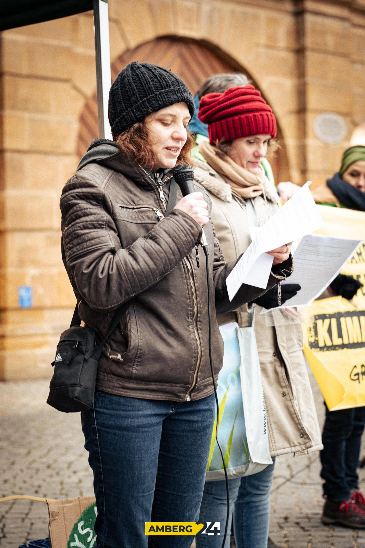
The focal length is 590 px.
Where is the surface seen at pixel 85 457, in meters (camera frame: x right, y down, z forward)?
(-0.74, 1.41, 4.54)

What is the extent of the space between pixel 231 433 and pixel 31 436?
10.4 feet

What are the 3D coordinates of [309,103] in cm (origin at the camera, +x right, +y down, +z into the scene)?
(186, -250, 867)

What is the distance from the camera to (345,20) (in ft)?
29.5

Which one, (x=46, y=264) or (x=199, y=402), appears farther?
(x=46, y=264)

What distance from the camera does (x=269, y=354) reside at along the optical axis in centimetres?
249

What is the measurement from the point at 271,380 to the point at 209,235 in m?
0.76

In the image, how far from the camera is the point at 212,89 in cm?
325

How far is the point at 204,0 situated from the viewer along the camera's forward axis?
315 inches

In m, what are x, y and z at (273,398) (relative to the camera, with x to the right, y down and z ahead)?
(0.38, 0.52, 2.46)

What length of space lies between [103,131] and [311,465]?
10.1ft

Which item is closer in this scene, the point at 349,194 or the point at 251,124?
the point at 251,124

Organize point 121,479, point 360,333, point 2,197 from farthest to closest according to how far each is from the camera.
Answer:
point 2,197 → point 360,333 → point 121,479

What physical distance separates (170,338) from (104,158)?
60 cm

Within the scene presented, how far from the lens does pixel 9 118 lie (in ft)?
22.5

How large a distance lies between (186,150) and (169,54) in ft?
21.0

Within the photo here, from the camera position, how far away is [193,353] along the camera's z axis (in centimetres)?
183

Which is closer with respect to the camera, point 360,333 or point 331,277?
point 331,277

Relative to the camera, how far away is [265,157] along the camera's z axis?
9.56 ft

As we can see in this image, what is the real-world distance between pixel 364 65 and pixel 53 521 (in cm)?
908

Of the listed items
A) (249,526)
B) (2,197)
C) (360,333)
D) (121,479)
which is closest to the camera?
(121,479)

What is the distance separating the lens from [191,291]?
1870mm

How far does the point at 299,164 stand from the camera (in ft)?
28.9
